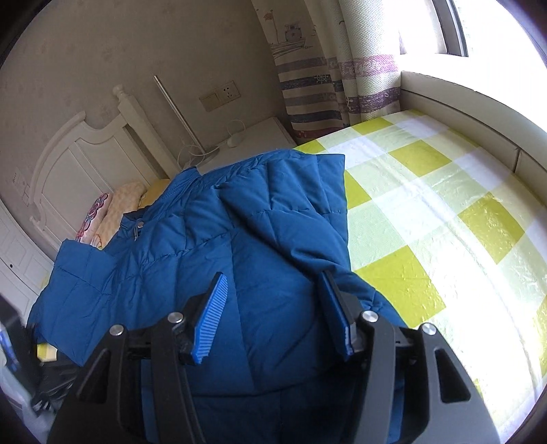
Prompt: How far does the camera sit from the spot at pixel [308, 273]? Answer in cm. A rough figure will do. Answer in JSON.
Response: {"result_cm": 13}

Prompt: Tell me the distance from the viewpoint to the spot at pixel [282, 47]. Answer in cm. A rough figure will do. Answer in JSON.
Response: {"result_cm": 49}

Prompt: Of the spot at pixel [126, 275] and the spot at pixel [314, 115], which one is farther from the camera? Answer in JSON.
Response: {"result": "spot at pixel [314, 115]"}

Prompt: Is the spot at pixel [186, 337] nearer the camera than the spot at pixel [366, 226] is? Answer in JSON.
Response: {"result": true}

